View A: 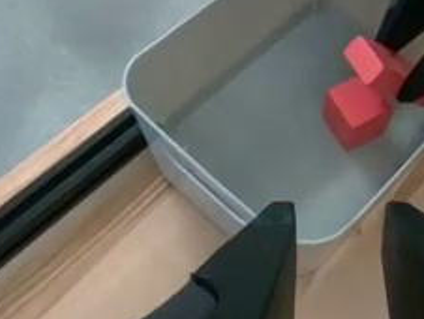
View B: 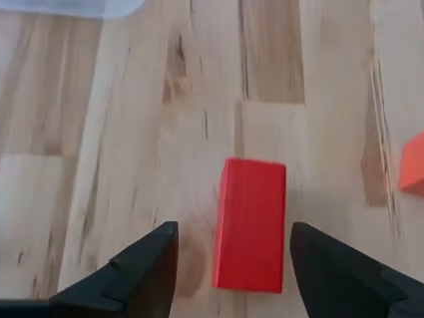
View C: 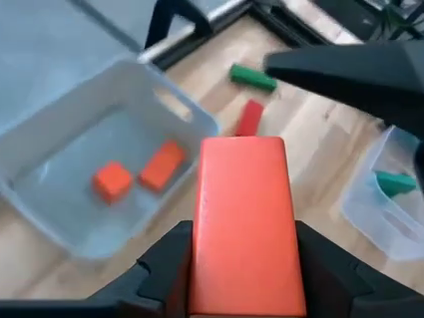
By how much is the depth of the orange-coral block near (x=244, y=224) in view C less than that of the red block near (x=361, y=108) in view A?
26.6 cm.
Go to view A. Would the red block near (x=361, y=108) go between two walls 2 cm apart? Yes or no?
No.
